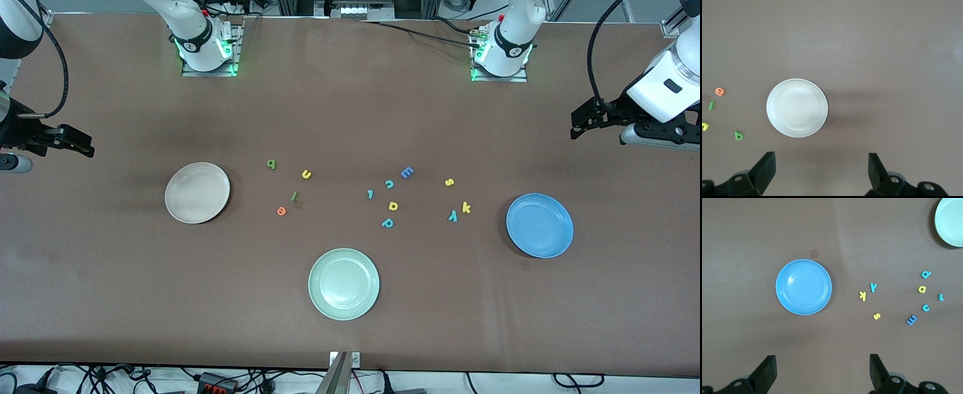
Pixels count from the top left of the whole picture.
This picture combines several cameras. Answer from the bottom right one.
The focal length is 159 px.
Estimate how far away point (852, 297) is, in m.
0.587
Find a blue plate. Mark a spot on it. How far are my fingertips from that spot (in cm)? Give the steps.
Where the fingertips would meet: pixel (823, 357), depth ≈ 16.4 cm
Blue plate: pixel (803, 287), depth ≈ 57.6 cm
Forward = object depth - fingertip depth = 57.6 - 16.4 = 41.2 cm
Right of the fingertips ≈ -9.9 cm
Down from the fingertips ≈ -9.9 cm
Total distance = √(forward² + right² + down²) = √(41.2² + (-9.9)² + (-9.9)²) = 43.5 cm
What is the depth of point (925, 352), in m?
0.612
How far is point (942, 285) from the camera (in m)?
0.583
